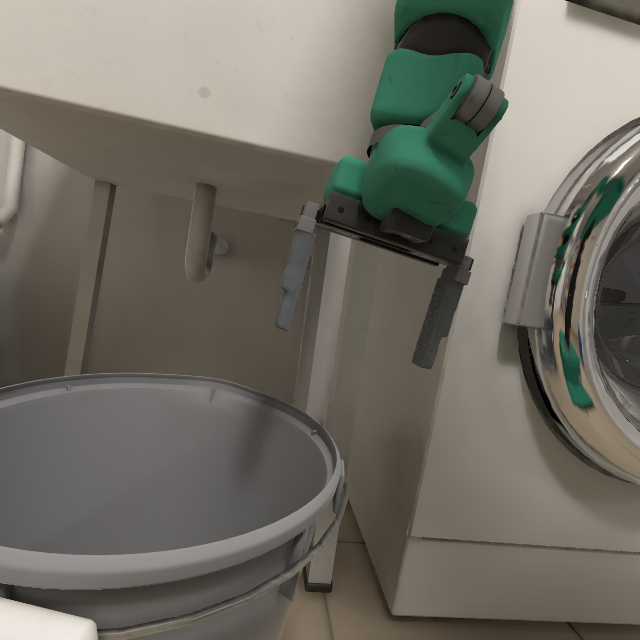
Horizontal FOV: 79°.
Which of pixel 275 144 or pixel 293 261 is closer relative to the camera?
pixel 293 261

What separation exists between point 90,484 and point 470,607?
0.462 metres

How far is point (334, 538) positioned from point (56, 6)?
64.8 cm

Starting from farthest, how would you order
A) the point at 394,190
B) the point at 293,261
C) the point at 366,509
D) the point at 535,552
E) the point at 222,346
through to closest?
the point at 222,346 → the point at 366,509 → the point at 535,552 → the point at 293,261 → the point at 394,190

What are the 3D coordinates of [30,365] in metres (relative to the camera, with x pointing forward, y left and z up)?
(0.944, 0.713, -0.112)

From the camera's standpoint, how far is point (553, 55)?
1.326 feet

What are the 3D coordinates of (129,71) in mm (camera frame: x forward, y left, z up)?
(381, 189, 247)

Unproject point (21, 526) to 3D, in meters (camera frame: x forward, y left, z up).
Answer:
(0.327, 0.254, -0.176)

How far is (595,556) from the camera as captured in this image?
0.488 m

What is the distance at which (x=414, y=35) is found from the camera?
269 mm

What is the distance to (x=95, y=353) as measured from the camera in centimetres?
96.2

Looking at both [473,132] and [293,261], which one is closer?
[473,132]

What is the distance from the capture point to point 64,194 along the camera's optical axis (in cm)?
91.2

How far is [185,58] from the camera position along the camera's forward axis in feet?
1.265

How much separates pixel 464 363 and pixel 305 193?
33.5cm

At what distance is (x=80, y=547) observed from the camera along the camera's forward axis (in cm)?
37.5

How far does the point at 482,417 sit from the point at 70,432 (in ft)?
1.407

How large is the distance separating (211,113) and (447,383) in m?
0.384

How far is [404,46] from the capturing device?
0.276m

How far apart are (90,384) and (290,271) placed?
24.5cm

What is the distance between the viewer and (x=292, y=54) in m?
0.397

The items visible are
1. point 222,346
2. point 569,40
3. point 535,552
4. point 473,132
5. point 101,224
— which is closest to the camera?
point 473,132

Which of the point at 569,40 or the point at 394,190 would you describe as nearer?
the point at 394,190
